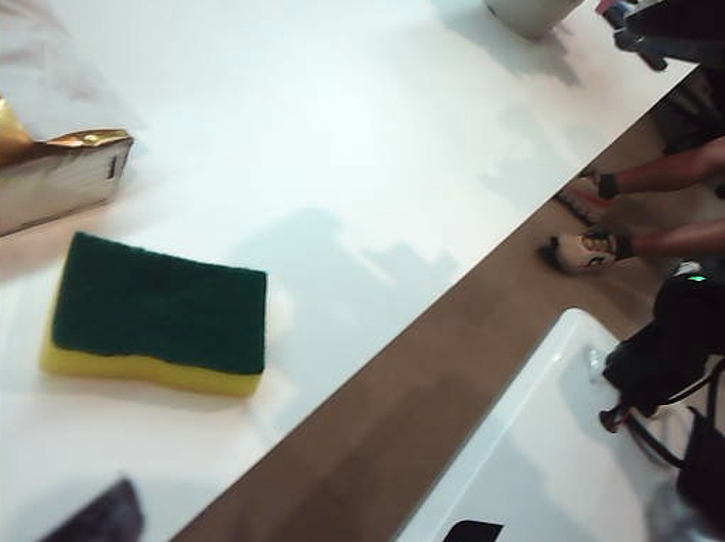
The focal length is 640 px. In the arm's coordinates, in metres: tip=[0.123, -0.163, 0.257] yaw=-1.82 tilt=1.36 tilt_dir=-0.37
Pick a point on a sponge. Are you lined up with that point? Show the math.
Sponge: at (142, 315)
Spot straight below the gripper: below the image
Gap right in the image ≈ -0.054 m
Gap up in the image ≈ 0.168 m
Image right, in the arm's axes = (cos(yaw), sin(yaw)) = (cos(-1.82), sin(-1.82)) = (-0.247, -0.969)
Image up, in the arm's axes = (-sin(yaw), cos(yaw)) = (0.969, -0.247)
Move = gap right × image right + gap up × image up = -0.054 × (-0.247, -0.969) + 0.168 × (0.969, -0.247) = (0.176, 0.011) m
Target = tip + move = (0.123, -0.163) + (0.176, 0.011) = (0.299, -0.152) m
Length of the move = √(0.176² + 0.011²) = 0.176 m
Lined up (within 0.02 m)? 0.176 ≥ 0.02, so no
